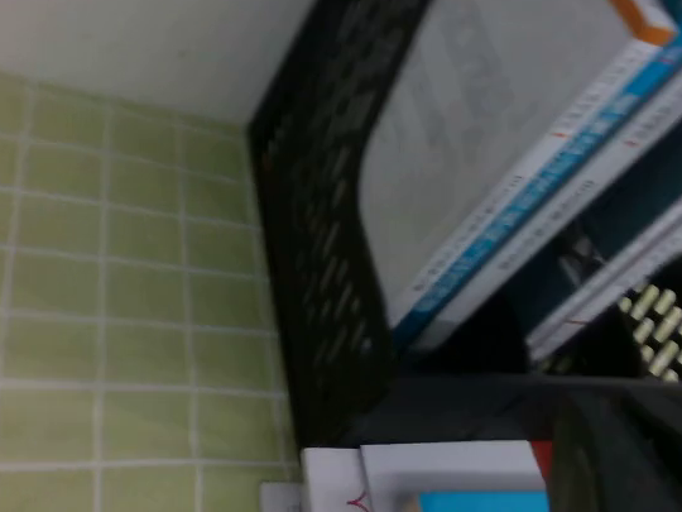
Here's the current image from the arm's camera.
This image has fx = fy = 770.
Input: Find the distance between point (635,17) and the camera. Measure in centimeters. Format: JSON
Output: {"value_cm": 25}
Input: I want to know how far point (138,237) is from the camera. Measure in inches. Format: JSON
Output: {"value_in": 19}
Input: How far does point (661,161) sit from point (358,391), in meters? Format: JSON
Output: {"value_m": 0.17}
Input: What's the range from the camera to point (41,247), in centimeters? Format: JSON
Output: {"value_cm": 44}
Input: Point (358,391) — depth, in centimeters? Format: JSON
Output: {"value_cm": 38}
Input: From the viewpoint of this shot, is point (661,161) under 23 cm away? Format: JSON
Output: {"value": false}
